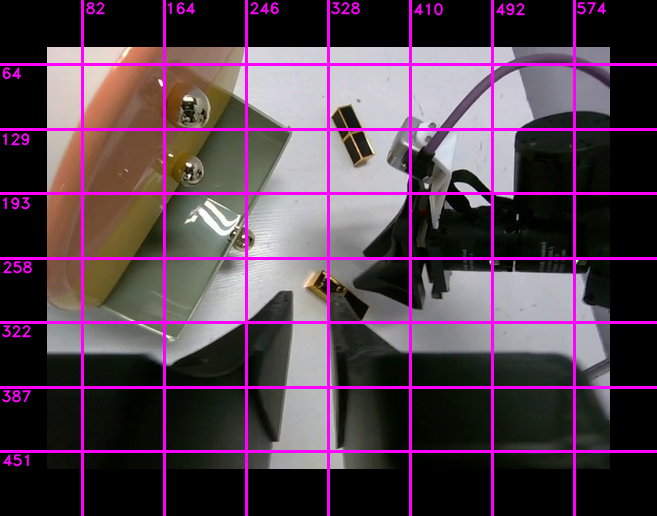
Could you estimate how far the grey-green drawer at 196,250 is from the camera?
288mm.
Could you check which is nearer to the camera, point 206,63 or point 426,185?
Point 206,63.
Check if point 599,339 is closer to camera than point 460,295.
No.
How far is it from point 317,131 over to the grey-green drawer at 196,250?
249mm.
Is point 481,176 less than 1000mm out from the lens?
Yes.
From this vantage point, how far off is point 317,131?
451mm.
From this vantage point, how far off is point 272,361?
109mm.
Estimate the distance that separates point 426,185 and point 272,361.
205mm.
